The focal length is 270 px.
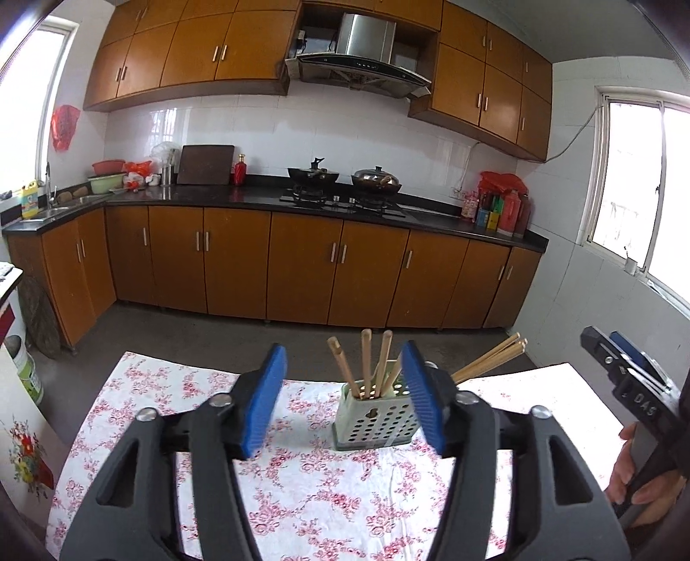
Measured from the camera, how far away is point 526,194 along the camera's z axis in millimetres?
1748

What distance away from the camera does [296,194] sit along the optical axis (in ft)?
5.027

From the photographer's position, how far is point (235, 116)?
1515mm

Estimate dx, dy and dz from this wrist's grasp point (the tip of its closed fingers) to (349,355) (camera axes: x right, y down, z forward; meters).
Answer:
(0.027, 0.399, 1.373)

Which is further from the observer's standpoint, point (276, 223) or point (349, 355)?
point (349, 355)

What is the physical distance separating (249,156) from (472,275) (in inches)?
68.41

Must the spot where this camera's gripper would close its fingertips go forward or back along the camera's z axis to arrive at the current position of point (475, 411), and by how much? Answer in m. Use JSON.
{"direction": "back", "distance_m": 0.061}

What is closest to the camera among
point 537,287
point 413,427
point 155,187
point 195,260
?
point 413,427

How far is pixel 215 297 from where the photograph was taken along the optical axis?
1470mm

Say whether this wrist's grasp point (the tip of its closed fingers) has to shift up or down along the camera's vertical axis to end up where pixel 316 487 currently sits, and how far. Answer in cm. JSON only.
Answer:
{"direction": "down", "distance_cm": 25.0}

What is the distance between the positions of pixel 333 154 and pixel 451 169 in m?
0.939

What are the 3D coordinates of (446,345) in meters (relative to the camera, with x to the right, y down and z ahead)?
(0.705, 0.451, 1.707)

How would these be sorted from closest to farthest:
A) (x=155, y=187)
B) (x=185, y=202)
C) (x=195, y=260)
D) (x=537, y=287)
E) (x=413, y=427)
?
(x=413, y=427) → (x=185, y=202) → (x=195, y=260) → (x=155, y=187) → (x=537, y=287)

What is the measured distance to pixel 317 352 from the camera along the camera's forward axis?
148.0 centimetres

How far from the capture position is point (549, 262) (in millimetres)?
1566

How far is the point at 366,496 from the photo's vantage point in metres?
0.279

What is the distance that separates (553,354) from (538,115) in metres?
1.830

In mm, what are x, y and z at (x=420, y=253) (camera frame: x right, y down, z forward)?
(444, -160, 1512)

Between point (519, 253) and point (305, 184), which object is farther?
point (519, 253)

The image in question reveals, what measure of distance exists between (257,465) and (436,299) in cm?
156.4

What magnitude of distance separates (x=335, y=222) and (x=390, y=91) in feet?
3.479

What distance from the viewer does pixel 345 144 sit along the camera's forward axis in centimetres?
171.2

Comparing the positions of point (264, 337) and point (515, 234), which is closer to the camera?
point (264, 337)

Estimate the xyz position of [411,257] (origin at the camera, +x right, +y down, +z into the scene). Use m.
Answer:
(0.389, -0.135, 1.517)

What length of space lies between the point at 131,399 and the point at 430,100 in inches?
74.67

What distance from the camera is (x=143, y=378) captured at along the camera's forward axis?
0.364 meters

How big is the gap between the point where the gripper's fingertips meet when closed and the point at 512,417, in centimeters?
8.6
